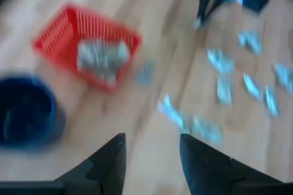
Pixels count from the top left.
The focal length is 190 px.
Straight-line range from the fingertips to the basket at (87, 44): 28.8 cm.
